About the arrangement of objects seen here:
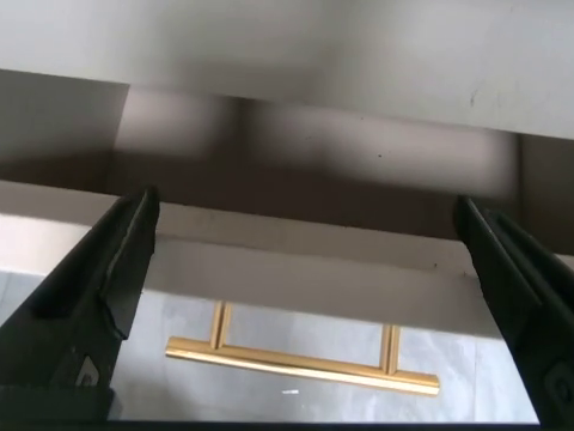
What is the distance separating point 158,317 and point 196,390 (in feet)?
0.450

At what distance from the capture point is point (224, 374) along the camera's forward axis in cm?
64.8

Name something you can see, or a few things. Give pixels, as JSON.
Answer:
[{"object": "open drawer", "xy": [295, 250]}]

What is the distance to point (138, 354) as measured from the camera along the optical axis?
0.654 meters

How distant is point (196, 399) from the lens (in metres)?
0.638

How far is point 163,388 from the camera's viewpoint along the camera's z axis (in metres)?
0.642

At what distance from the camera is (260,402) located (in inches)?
25.10

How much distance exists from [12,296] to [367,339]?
623 mm

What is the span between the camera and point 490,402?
64.1cm

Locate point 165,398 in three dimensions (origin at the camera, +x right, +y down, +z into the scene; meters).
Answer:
(-0.202, 0.302, 0.639)

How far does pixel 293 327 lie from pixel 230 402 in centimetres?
15.9

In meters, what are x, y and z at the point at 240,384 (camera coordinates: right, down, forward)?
(-0.078, 0.281, 0.644)

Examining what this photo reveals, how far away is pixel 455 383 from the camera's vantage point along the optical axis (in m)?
0.647

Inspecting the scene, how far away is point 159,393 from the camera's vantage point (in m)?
0.640
